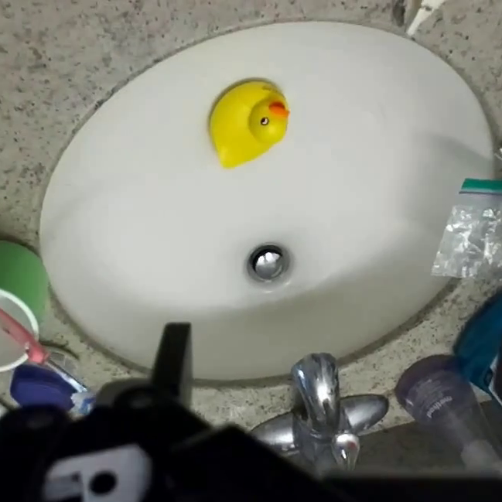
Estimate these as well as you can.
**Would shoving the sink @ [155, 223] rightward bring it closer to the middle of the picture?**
yes

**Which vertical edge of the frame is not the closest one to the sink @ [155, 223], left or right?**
right

